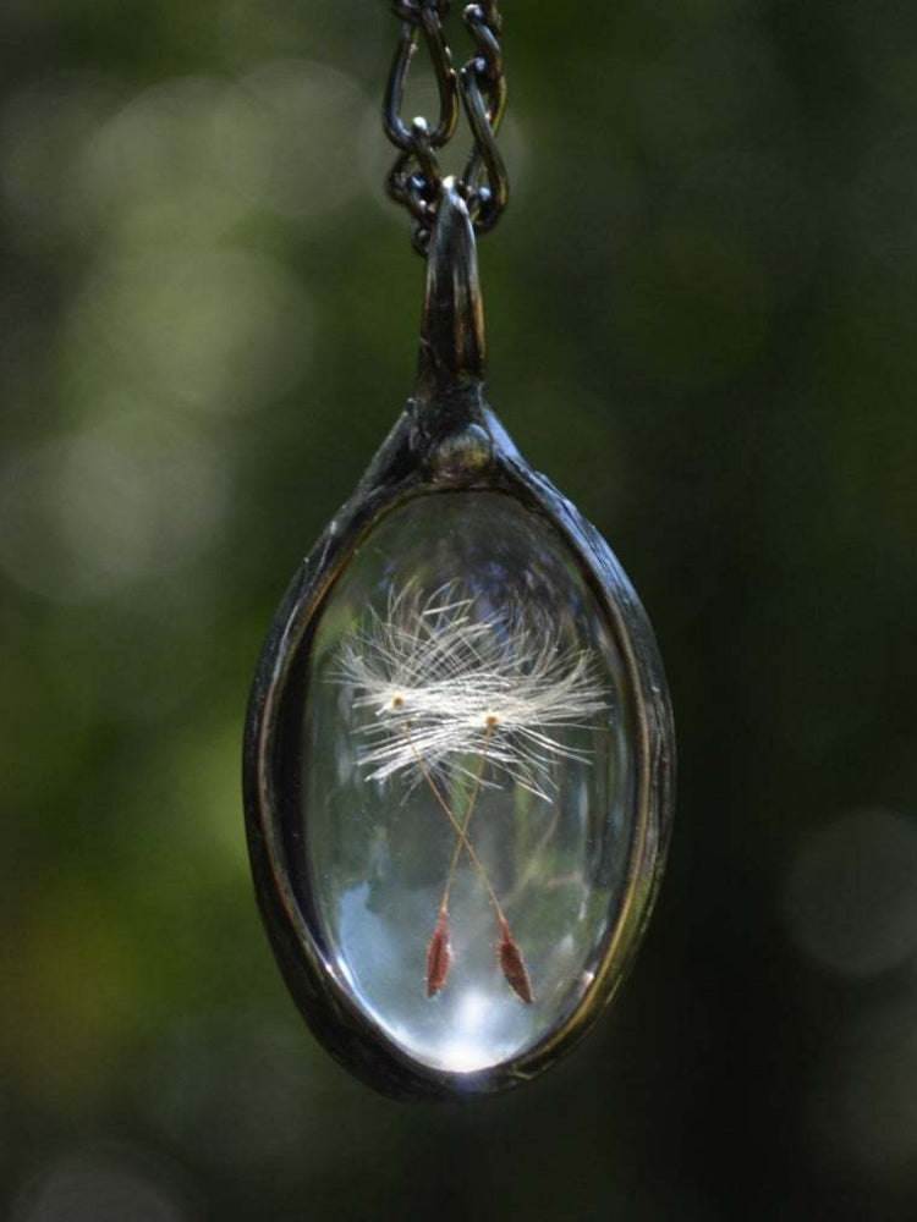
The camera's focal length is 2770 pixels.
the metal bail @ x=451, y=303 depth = 11.8 cm.
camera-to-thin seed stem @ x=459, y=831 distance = 11.8 cm.
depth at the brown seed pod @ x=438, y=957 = 11.8 cm.
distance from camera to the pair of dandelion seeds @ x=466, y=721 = 12.1 cm.
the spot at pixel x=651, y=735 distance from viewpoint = 11.8 cm.
